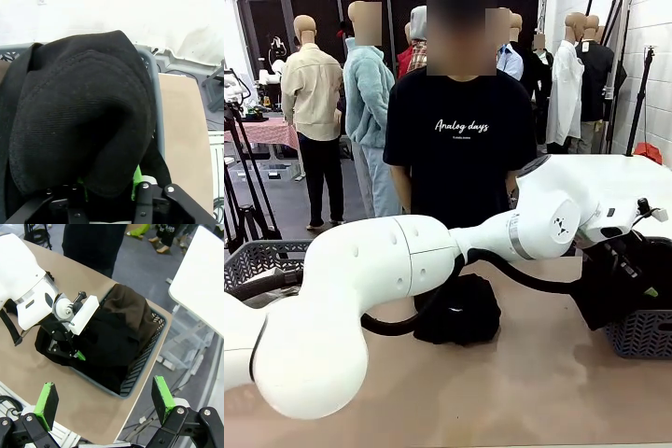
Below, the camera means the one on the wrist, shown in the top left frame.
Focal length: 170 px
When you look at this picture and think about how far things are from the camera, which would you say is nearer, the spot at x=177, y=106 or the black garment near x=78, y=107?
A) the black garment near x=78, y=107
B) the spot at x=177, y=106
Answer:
A
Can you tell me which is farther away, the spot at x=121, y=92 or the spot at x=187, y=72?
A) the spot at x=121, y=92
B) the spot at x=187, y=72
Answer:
B
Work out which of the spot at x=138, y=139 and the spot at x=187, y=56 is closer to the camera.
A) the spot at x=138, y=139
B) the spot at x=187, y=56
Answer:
A
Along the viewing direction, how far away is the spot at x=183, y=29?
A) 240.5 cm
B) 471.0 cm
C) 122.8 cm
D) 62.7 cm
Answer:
C
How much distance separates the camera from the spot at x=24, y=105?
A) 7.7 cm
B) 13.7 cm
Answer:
A
